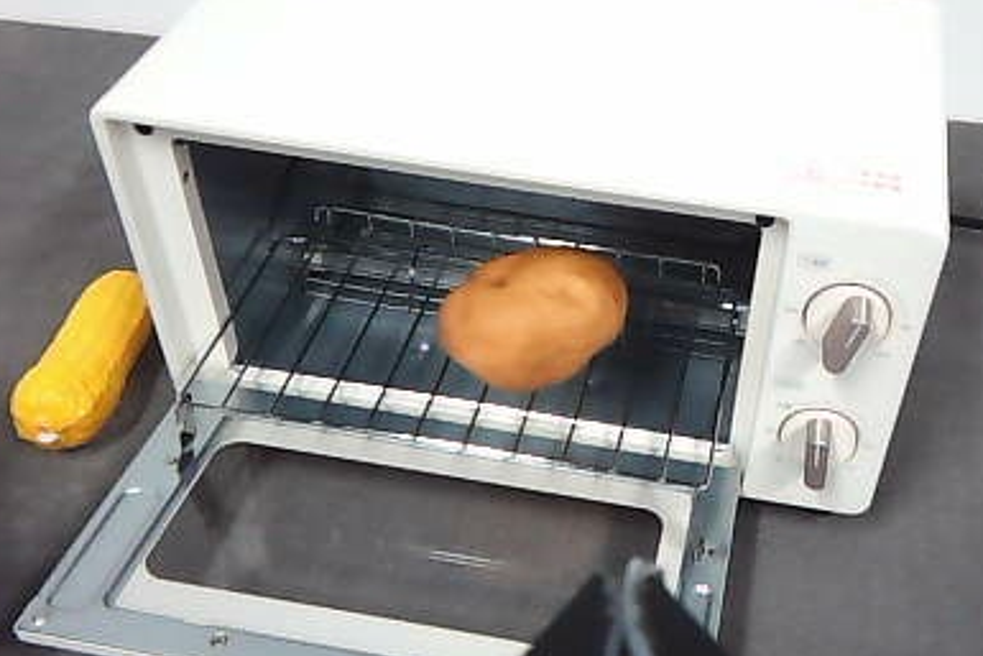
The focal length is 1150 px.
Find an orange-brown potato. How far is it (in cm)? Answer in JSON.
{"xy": [532, 317], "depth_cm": 51.4}
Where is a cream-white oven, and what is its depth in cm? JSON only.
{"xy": [562, 49], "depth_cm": 53.5}
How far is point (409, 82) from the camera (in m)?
0.506
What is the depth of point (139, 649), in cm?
48.7
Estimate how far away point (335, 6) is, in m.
0.551
